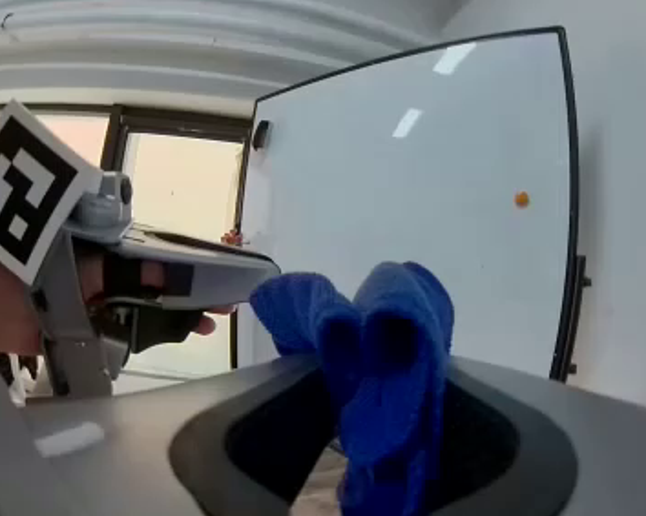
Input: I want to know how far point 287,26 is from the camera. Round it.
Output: Somewhere near 37 in.
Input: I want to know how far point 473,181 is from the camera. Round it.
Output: Somewhere near 23 in.
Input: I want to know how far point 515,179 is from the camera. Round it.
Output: Somewhere near 20 in.
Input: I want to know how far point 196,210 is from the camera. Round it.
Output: Somewhere near 63 in.
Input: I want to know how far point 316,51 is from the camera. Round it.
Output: Somewhere near 43 in.
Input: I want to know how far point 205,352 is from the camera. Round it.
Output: Somewhere near 67 in.
